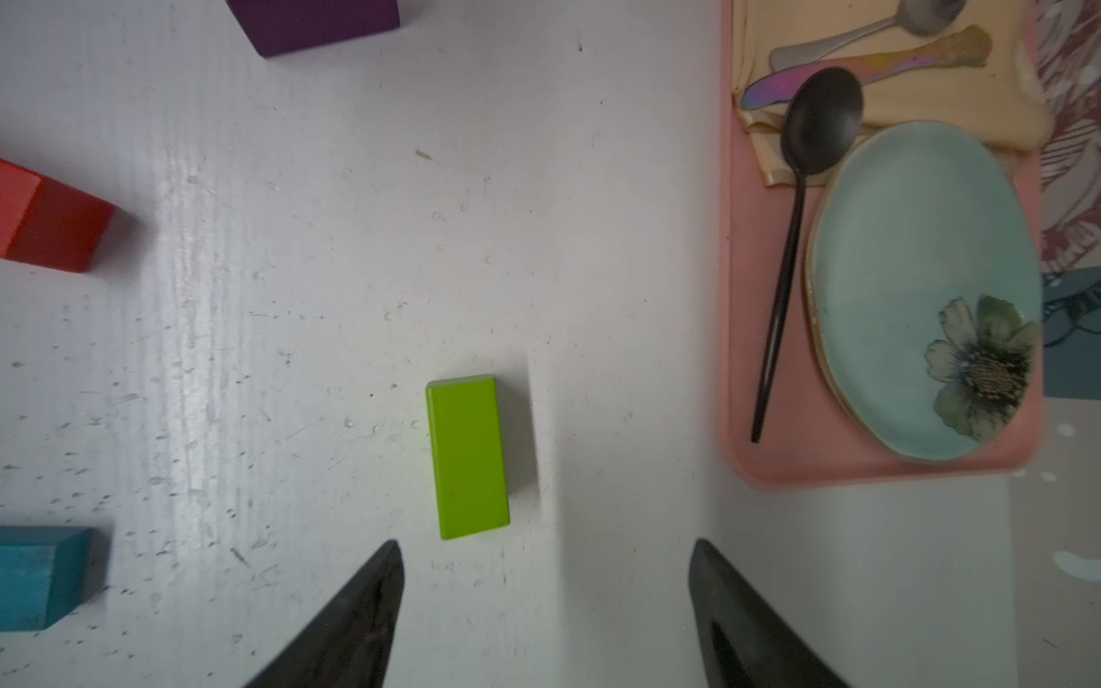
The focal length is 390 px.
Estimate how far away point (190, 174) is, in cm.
16.6
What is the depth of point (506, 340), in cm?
19.8
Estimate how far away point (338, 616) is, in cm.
7.0
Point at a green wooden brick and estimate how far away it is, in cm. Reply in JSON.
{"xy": [468, 454], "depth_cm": 16.3}
